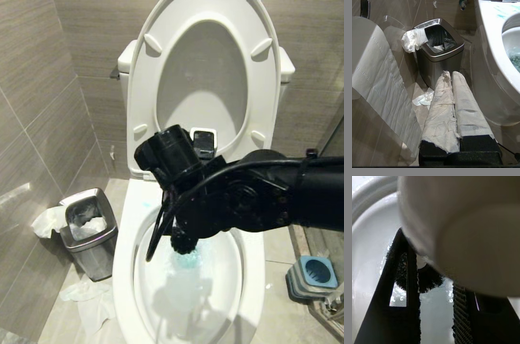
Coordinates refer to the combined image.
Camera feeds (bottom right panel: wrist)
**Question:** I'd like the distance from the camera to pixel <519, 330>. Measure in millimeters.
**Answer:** Around 85 mm.

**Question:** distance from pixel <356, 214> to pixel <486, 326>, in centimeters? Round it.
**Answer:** Around 31 cm.

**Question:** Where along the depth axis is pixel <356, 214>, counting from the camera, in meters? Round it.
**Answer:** Around 0.35 m.

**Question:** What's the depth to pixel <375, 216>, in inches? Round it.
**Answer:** Around 15 in.

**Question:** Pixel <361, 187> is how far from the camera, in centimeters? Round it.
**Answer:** Around 31 cm.

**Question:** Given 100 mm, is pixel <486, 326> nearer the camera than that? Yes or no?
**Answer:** Yes.

